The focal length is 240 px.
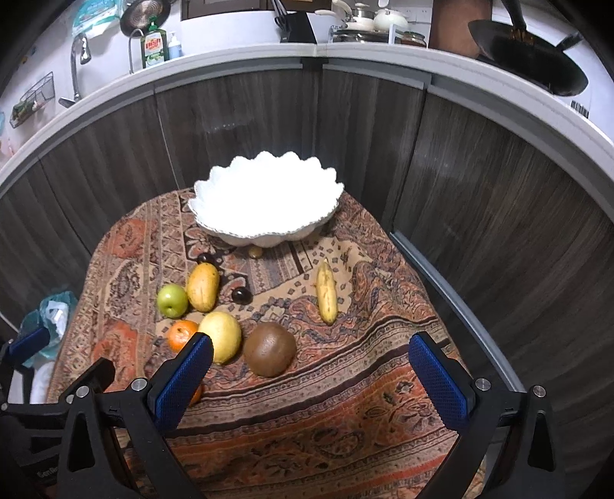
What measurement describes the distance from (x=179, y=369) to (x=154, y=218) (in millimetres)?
496

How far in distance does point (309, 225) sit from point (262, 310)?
13.7cm

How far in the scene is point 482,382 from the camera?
62 millimetres

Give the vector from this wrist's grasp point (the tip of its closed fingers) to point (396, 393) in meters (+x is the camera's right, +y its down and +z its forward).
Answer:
(0.089, 0.097, 0.080)

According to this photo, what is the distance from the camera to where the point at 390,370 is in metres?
0.228

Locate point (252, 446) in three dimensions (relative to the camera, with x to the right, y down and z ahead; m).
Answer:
(-0.065, 0.203, 0.201)

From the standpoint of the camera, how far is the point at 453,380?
6.7 cm

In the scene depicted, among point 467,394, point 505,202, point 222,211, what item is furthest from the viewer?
point 222,211

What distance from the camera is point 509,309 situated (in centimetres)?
28.5

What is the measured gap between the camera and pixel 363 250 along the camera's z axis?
0.372m

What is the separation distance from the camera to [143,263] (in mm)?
362

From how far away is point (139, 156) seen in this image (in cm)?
45.8

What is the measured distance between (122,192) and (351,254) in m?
0.641

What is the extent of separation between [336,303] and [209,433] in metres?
0.232

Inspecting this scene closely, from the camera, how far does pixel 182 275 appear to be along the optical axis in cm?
34.9

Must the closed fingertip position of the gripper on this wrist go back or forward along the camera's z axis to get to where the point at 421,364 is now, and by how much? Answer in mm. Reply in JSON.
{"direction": "back", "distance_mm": 36}

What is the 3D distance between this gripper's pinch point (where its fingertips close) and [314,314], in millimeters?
192

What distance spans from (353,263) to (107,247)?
519 millimetres

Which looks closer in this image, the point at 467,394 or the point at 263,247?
the point at 467,394

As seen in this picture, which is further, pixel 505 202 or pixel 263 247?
pixel 263 247

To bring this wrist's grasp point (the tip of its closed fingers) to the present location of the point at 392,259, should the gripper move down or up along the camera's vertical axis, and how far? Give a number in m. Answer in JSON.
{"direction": "up", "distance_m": 0.044}

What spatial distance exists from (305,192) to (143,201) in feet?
1.595

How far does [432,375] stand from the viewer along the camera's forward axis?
0.081 m

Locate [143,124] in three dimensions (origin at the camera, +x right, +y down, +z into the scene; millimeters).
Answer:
(-420, -350, 406)

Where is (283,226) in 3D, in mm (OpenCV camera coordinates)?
(-49, -68, 425)

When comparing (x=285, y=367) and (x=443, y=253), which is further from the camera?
(x=443, y=253)

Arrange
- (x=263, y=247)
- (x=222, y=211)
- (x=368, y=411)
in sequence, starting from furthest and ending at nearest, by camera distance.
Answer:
(x=222, y=211), (x=263, y=247), (x=368, y=411)
